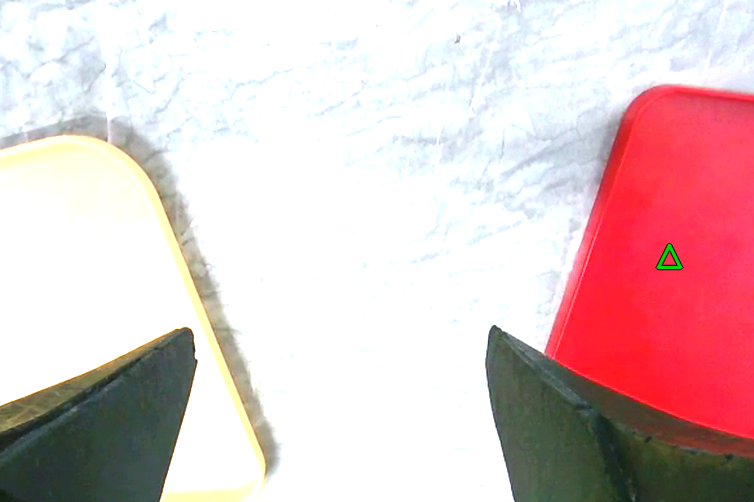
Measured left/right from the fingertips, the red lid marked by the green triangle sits 13.5 centimeters to the right.
